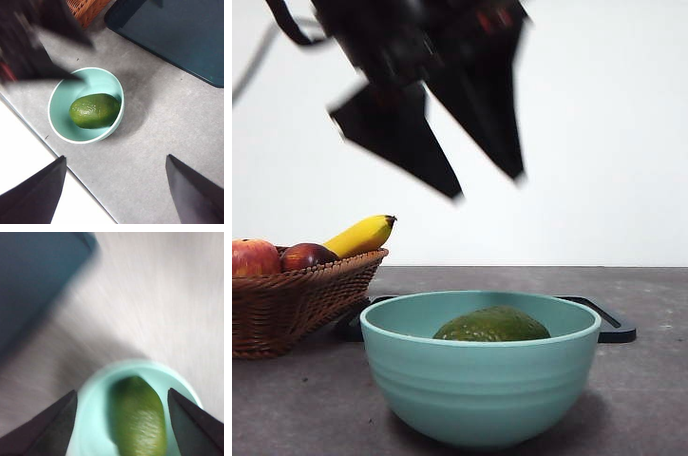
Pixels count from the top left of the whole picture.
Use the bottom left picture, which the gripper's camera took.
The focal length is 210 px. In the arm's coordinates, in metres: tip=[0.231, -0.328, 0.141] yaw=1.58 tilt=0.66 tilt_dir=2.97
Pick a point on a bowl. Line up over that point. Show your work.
Bowl: at (87, 419)
Going straight down, the gripper lands at: (112, 400)
Offset right in the image ~ -0.023 m
Offset up in the image ~ -0.018 m
Image right, in the arm's axes = (cos(yaw), sin(yaw)) = (cos(1.58), sin(1.58)) = (-0.009, 1.000)
Image up, in the arm's axes = (-sin(yaw), cos(yaw)) = (-1.000, -0.009)
Move = offset right * image right + offset up * image up = -0.023 * (-0.009, 1.000) + (-0.018) * (-1.000, -0.009) = (0.018, -0.023) m
New position = tip + move = (0.231, -0.328) + (0.018, -0.023) = (0.249, -0.351) m
Length of the move = sqrt(0.018**2 + (-0.023)**2) = 0.029 m
Lined up before moving (within 0.02 m)? 0.029 >= 0.02, so no
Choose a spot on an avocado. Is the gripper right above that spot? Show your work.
Avocado: at (138, 419)
Going straight down, the gripper lands at: (112, 400)
Offset right in the image ~ 0.022 m
Offset up in the image ~ -0.016 m
Image right, in the arm's axes = (cos(yaw), sin(yaw)) = (cos(1.58), sin(1.58)) = (-0.009, 1.000)
Image up, in the arm's axes = (-sin(yaw), cos(yaw)) = (-1.000, -0.009)
Move = offset right * image right + offset up * image up = 0.022 * (-0.009, 1.000) + (-0.016) * (-1.000, -0.009) = (0.016, 0.022) m
New position = tip + move = (0.231, -0.328) + (0.016, 0.022) = (0.247, -0.306) m
Length of the move = sqrt(0.016**2 + 0.022**2) = 0.027 m
Lined up (within 0.02 m)? 0.027 >= 0.02, so no
